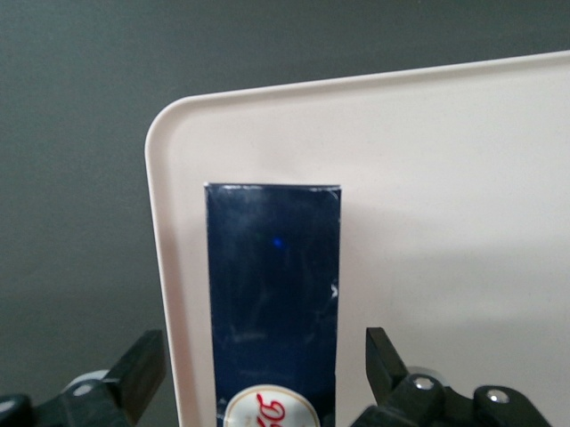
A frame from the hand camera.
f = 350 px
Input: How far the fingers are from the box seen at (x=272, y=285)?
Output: About 2.9cm.
